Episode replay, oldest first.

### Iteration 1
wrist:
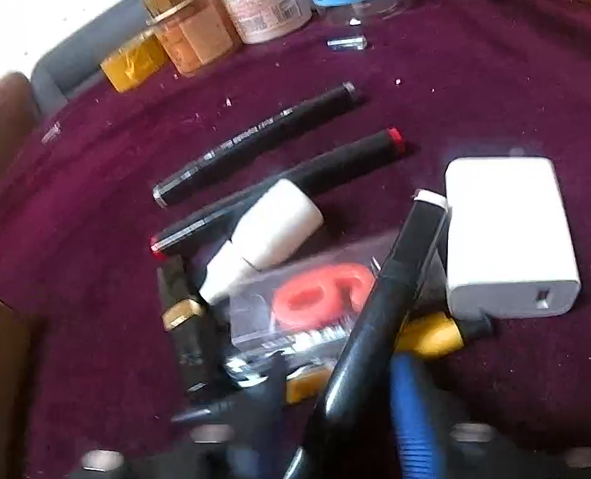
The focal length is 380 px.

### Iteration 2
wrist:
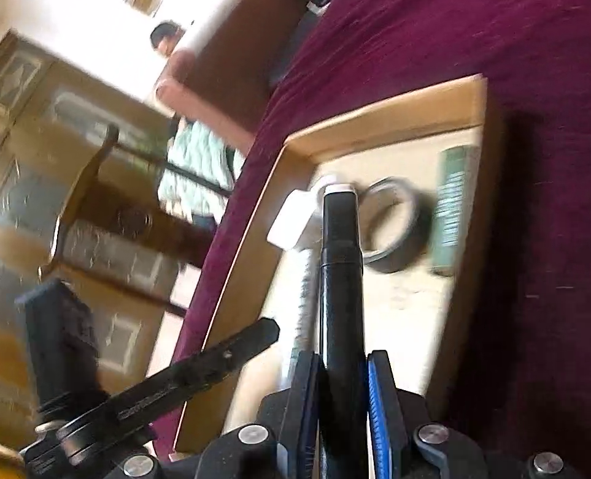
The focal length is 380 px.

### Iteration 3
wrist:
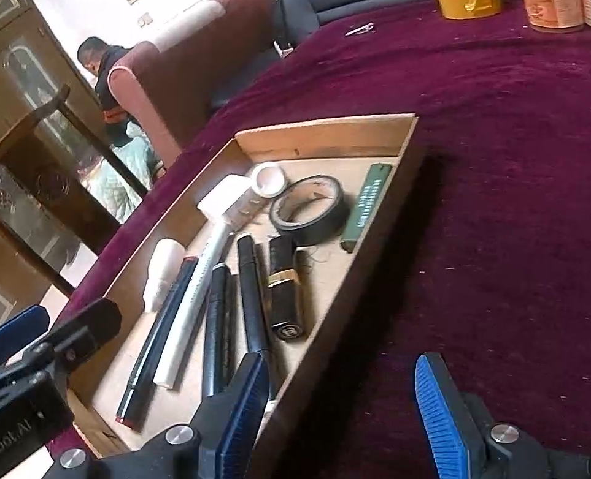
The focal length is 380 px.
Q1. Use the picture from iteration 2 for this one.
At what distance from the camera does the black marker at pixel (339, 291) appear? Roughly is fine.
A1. around 5 inches

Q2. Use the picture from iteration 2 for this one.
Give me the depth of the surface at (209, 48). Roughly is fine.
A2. around 50 inches

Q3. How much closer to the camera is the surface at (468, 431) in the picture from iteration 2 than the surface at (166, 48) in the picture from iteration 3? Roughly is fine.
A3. 44 inches

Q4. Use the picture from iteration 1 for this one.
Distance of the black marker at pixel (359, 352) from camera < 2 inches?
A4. no

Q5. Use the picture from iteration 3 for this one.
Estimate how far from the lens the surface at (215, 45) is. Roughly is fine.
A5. around 56 inches

